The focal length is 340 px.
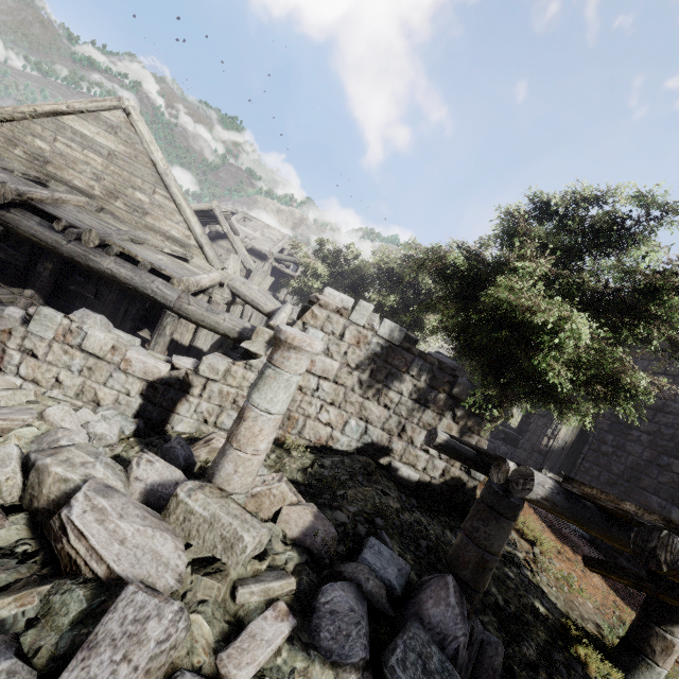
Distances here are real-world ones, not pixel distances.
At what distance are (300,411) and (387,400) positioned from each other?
177cm

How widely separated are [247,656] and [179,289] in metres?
7.48

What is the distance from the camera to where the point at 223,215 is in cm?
1916

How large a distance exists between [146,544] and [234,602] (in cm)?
93

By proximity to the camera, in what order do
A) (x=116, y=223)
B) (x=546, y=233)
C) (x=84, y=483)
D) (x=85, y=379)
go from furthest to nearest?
(x=116, y=223) → (x=546, y=233) → (x=85, y=379) → (x=84, y=483)

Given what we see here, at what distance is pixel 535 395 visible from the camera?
7.30 metres

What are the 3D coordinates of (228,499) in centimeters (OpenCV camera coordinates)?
(-122, 176, 374)

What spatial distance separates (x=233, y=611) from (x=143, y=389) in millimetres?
4334

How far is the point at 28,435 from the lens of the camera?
15.1 ft

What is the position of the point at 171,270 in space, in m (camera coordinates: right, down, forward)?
(-4.16, -1.72, 8.40)

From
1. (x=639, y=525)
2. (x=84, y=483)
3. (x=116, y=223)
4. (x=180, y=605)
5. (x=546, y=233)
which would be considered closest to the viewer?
(x=180, y=605)

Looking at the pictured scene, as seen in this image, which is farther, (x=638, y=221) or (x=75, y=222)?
(x=75, y=222)

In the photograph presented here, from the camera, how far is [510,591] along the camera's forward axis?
19.8ft

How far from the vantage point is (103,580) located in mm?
2752

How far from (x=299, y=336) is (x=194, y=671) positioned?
283 centimetres

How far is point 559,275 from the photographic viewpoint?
20.7 ft

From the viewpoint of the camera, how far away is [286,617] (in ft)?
9.68

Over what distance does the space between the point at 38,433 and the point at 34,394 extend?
1326 millimetres

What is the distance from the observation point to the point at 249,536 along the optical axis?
3.28 m

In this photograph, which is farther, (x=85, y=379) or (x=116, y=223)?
(x=116, y=223)

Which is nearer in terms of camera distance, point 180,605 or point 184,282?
point 180,605

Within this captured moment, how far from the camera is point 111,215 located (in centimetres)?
985

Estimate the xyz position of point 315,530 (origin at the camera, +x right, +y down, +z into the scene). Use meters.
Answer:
(-0.30, 2.37, 4.20)
